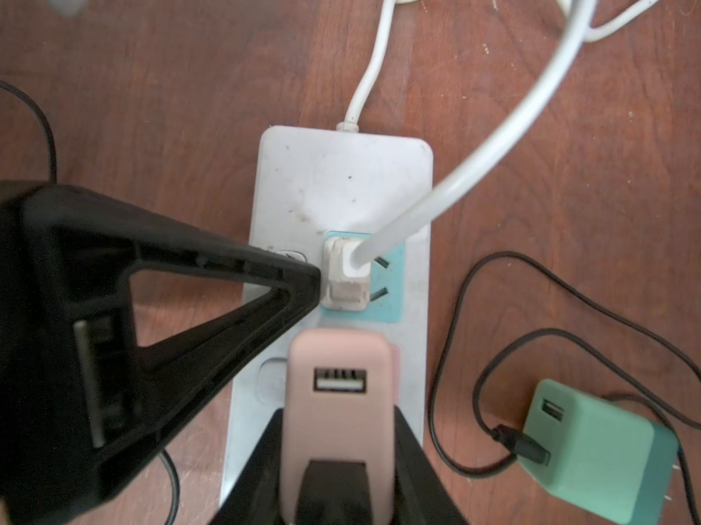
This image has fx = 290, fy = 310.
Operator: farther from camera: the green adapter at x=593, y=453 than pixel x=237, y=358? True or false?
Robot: true
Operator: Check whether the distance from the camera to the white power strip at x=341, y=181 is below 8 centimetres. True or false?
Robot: false
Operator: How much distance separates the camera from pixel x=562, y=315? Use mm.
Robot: about 154 millimetres
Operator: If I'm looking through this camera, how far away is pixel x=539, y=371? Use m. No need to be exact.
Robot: about 0.15 metres
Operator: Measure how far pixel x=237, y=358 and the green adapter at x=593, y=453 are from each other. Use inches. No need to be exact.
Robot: about 6 inches
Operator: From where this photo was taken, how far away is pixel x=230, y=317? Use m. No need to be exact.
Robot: about 0.10 metres
